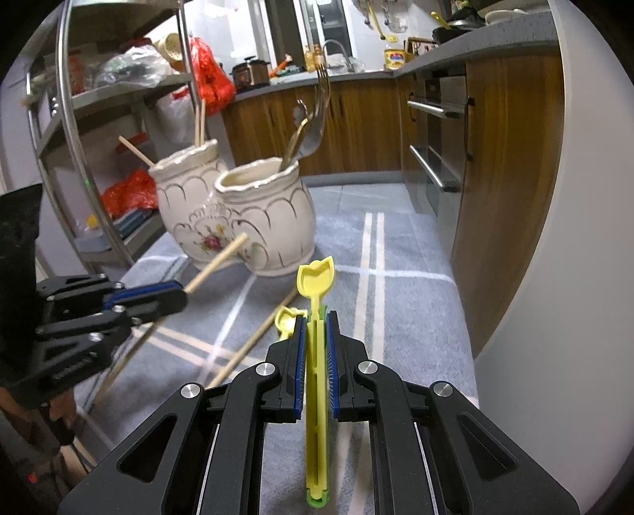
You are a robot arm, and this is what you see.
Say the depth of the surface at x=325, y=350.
Estimated at 108 mm.
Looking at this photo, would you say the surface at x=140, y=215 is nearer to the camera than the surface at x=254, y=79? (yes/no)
yes
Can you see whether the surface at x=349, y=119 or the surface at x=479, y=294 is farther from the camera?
The surface at x=349, y=119 is farther.
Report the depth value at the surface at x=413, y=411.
The surface at x=413, y=411 sits about 64 mm away.
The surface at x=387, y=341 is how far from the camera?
The surface at x=387, y=341 sits about 164 mm away.
